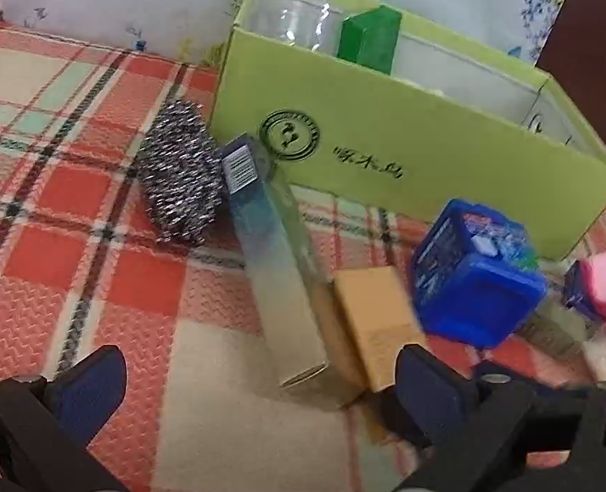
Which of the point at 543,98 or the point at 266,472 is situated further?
the point at 543,98

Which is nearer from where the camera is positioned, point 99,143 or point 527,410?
point 527,410

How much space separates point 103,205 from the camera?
0.835ft

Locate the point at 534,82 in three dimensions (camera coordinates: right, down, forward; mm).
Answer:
(213, -145, 426)

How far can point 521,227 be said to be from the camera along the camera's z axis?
27.8 cm

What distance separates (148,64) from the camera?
0.380 m

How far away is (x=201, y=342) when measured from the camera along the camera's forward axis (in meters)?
0.220

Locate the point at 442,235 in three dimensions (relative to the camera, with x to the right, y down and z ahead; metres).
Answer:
(0.074, -0.005, 0.273)

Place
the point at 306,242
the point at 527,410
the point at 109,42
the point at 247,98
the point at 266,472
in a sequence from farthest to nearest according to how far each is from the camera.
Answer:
the point at 109,42 > the point at 247,98 > the point at 306,242 > the point at 266,472 > the point at 527,410

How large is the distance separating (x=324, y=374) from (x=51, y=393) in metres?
0.111

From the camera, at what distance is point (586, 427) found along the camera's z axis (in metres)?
0.074

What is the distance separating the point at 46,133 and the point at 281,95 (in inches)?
5.52

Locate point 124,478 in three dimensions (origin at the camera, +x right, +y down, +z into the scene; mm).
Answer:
(-62, 84, 166)

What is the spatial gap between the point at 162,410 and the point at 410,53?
34.6 centimetres

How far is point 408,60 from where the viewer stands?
415mm

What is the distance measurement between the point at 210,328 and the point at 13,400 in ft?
0.475

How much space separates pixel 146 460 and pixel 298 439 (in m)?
0.062

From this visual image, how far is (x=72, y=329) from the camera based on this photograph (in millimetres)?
201

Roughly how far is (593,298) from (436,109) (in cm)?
16.4

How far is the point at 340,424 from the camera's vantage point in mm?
213

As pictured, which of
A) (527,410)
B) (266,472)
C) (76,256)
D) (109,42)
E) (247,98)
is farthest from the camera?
(109,42)

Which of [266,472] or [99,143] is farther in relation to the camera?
[99,143]

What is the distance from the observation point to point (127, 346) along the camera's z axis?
20.5 centimetres
